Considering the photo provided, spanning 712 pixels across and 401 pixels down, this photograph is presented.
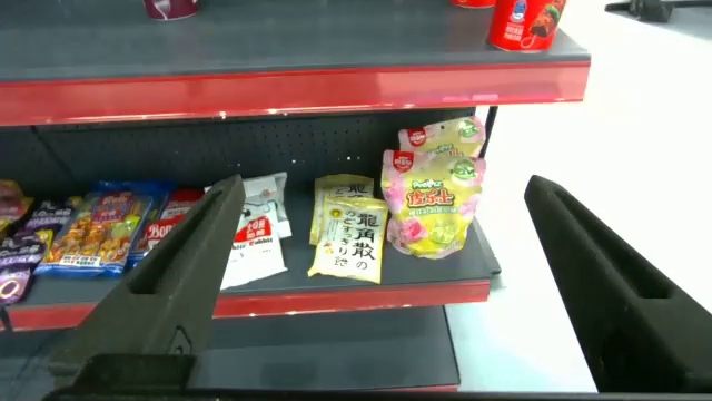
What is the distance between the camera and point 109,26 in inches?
17.72

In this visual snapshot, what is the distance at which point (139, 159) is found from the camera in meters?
0.790

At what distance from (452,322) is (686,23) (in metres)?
2.878

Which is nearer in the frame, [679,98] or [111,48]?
[111,48]

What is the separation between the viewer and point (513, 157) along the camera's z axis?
178.9 centimetres

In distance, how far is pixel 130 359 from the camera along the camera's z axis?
0.210ft

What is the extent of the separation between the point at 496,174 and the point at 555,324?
73.1 centimetres

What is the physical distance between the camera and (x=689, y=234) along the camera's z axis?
1506 mm

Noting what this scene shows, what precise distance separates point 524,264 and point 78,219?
132.2 cm

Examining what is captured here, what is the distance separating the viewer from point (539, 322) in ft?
3.934

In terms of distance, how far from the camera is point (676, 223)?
1.544m

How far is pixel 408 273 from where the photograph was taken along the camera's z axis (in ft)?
2.245

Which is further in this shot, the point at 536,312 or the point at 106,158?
the point at 536,312

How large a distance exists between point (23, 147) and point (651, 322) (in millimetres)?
1015

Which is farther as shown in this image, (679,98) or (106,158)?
(679,98)

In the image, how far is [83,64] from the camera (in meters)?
0.359

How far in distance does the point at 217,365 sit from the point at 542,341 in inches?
37.95

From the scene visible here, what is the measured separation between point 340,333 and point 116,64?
0.858 m

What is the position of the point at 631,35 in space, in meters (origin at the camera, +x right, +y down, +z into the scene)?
(1.833, -1.116, 2.500)

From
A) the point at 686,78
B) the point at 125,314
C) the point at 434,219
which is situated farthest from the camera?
the point at 686,78

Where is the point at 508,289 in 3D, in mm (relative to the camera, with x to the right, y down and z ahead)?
(516, 302, 1272)

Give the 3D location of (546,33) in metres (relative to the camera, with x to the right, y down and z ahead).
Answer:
(0.183, -0.162, 0.359)

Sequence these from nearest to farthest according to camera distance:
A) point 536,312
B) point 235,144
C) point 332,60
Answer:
point 332,60 → point 235,144 → point 536,312
